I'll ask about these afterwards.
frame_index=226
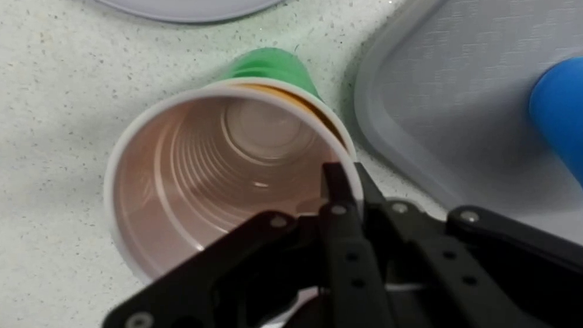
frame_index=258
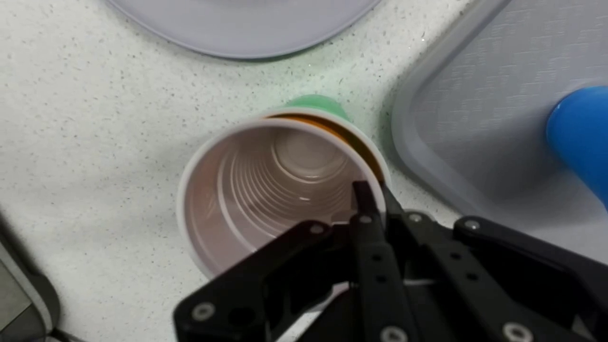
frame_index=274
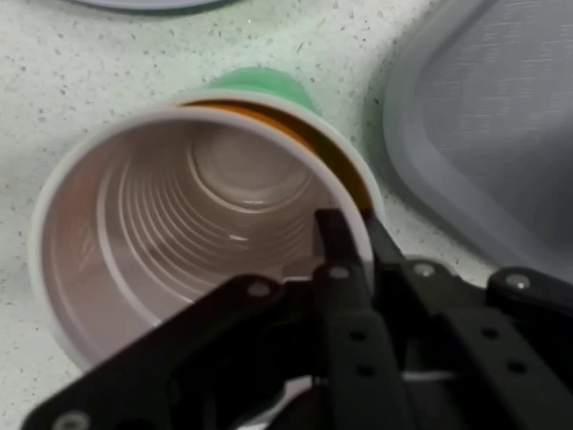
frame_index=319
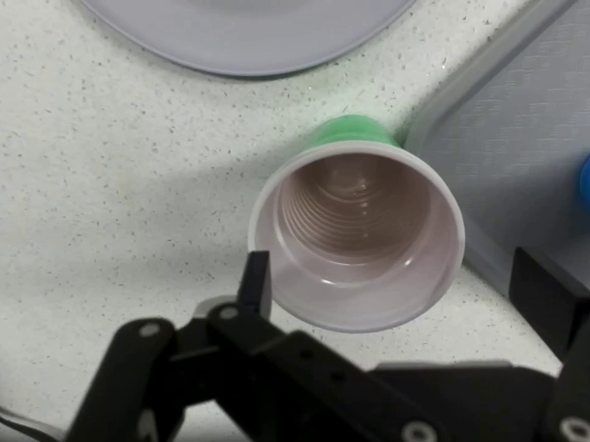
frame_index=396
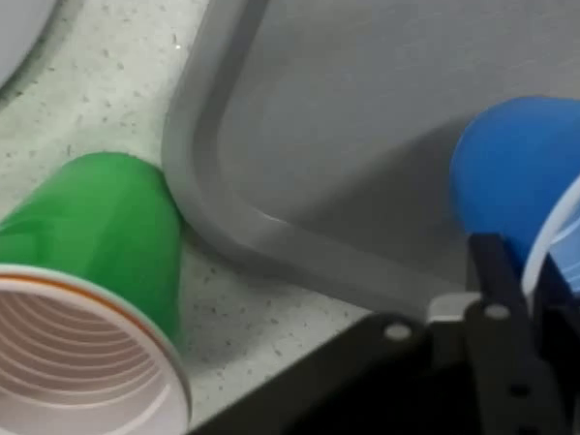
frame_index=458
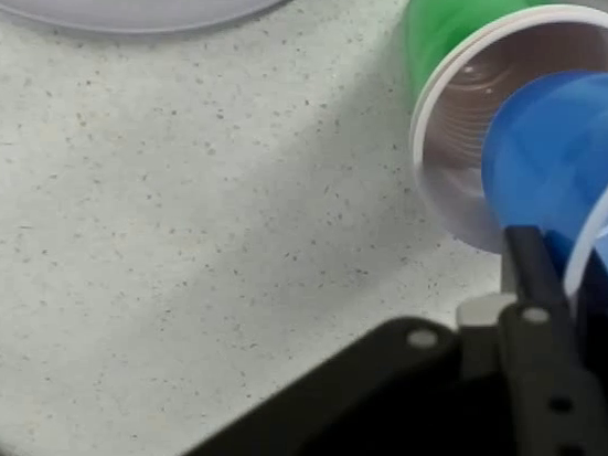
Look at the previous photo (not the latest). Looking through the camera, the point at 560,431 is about 3.4 in away.
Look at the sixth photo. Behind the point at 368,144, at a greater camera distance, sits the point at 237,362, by 3.0 in.
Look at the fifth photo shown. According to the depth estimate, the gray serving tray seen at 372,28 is 11.2 in from the camera.
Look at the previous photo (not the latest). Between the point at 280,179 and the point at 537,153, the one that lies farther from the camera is the point at 280,179.
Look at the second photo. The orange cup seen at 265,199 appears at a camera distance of 8.3 in.
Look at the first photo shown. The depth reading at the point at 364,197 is 5.6 in.
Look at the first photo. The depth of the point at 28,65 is 11.6 in.
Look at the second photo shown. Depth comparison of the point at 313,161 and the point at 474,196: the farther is the point at 474,196.
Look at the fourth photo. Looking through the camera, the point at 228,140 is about 12.3 in away.
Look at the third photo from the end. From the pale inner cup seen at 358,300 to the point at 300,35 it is 6.3 in.
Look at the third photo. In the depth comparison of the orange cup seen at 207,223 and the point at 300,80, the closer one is the orange cup seen at 207,223.
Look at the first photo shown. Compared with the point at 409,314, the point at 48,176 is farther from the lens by 9.9 in.
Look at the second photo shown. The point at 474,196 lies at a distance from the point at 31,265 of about 18.6 in.
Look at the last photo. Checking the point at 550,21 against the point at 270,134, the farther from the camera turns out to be the point at 270,134.
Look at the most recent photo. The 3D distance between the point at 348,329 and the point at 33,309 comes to 6.8 in.
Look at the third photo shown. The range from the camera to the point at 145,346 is 4.0 in.
